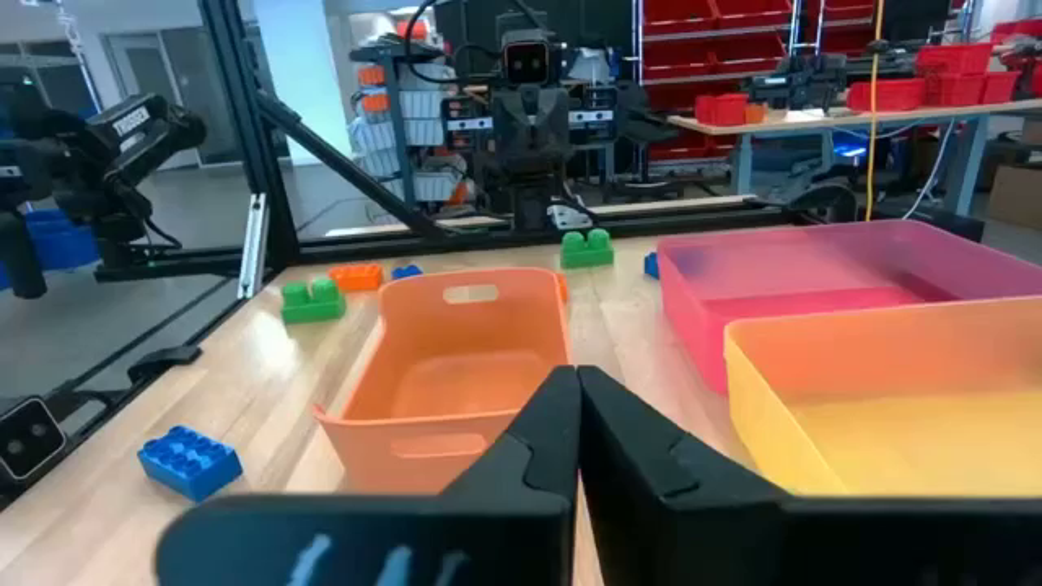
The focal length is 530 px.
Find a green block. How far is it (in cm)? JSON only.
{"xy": [310, 306], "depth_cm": 56.0}
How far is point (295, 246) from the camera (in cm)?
74.6
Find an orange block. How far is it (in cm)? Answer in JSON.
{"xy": [355, 277], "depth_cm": 64.0}
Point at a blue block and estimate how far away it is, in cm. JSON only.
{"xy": [189, 463], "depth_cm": 33.6}
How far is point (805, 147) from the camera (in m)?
3.156
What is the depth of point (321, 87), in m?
3.985
